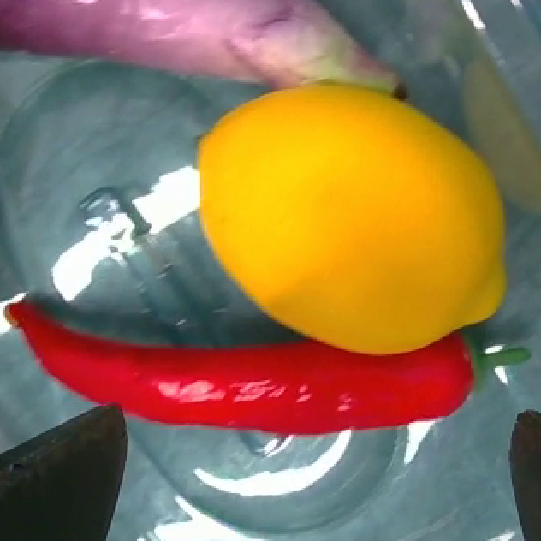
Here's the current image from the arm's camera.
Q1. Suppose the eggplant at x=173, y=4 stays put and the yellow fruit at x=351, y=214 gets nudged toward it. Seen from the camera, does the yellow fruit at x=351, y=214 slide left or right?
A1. left

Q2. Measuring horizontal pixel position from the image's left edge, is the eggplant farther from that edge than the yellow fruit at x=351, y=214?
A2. no

